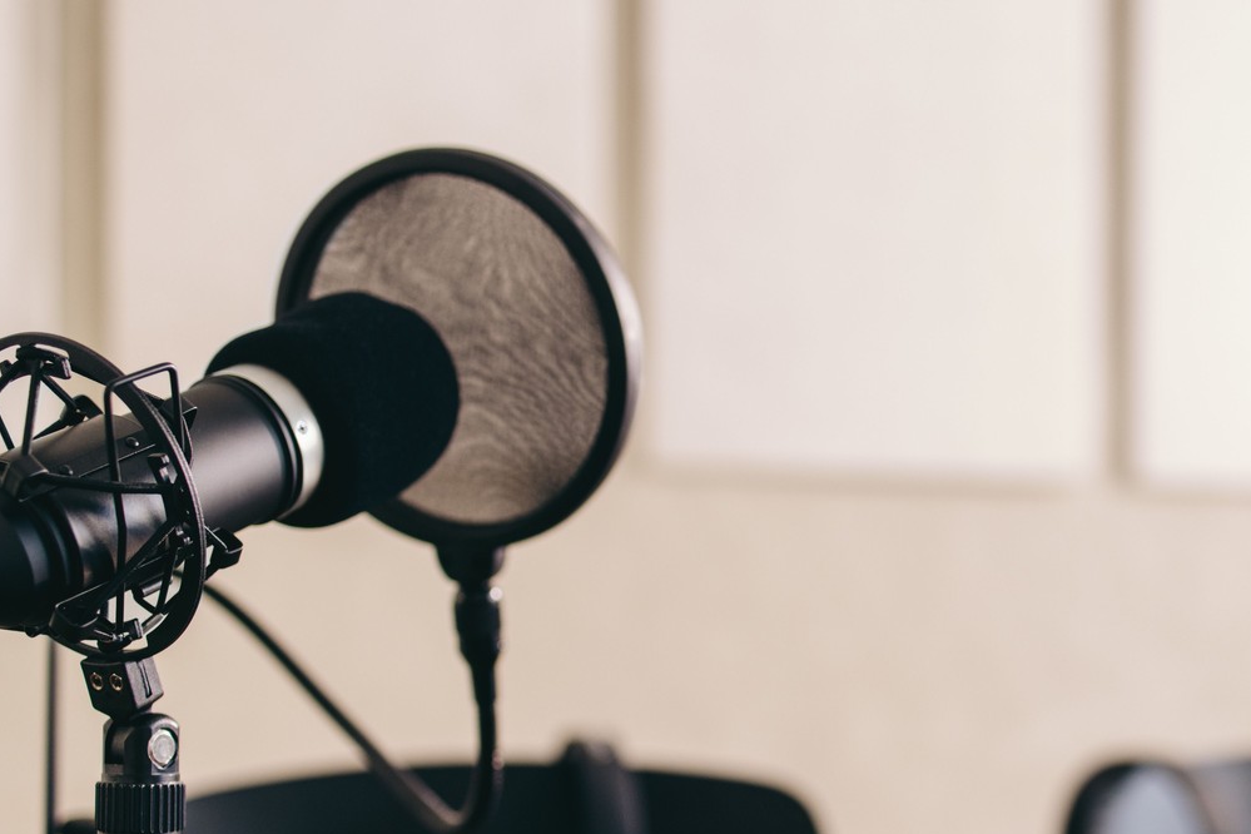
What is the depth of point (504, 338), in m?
0.729
